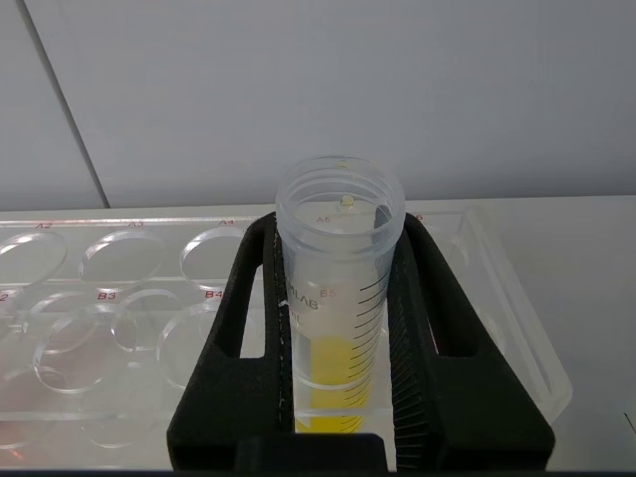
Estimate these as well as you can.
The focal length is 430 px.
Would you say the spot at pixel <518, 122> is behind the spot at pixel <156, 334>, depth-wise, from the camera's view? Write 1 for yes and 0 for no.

1

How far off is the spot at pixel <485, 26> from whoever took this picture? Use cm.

23.6cm.

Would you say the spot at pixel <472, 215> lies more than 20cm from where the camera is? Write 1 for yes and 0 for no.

1

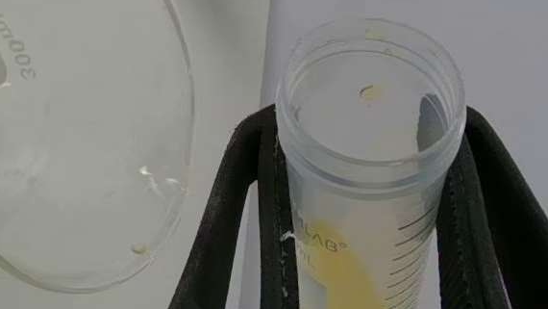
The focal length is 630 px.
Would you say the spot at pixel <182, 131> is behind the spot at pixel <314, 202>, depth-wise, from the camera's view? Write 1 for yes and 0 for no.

1

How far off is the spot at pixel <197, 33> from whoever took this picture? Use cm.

37.5cm.

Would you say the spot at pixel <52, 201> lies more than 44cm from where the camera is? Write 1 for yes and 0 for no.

0

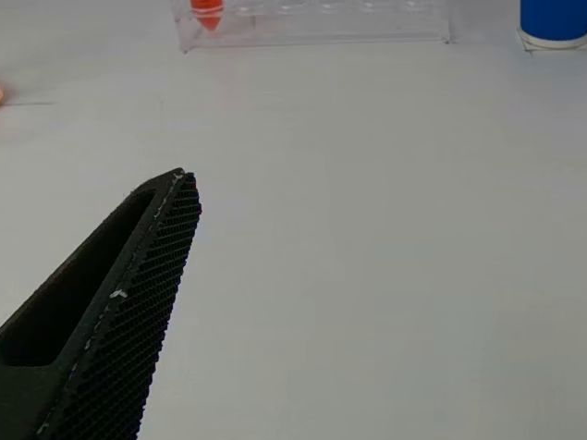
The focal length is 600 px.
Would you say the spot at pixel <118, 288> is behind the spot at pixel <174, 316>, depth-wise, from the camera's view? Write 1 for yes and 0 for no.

0

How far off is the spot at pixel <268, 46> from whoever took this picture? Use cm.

53.4cm.

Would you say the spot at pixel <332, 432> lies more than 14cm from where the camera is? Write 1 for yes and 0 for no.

1

